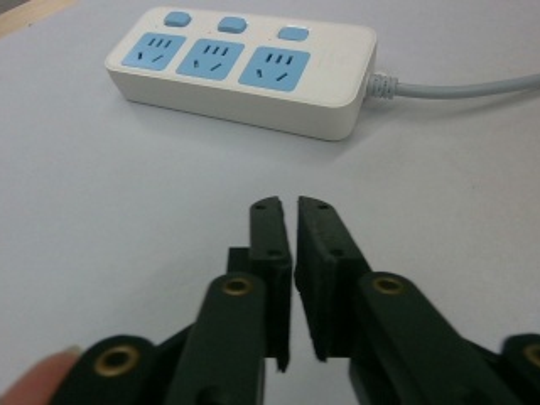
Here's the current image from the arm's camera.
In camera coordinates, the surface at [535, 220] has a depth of 18.0 cm.
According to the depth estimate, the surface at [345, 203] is 19.7 cm from the camera.
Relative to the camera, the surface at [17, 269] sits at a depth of 19.9 cm.
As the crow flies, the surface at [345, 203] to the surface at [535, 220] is 9.1 cm.
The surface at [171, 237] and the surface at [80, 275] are 5.2 cm apart.
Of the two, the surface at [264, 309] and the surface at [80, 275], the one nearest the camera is the surface at [264, 309].
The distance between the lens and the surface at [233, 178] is 21.4 cm.
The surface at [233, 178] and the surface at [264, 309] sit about 15.4 cm from each other.
